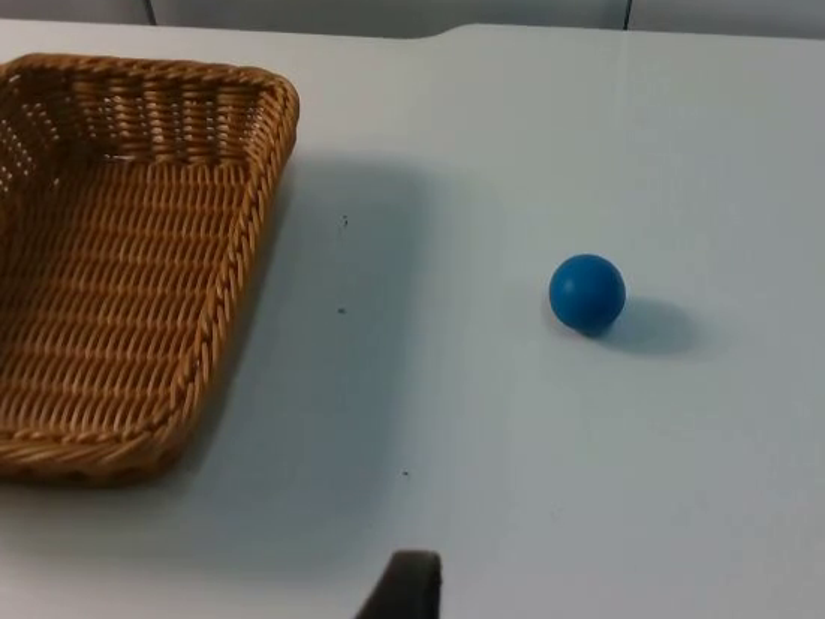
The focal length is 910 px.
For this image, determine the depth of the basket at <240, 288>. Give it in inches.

Approx. 17.6 in

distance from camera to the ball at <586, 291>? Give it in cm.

Approx. 48.2 cm

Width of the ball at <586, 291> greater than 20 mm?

Yes

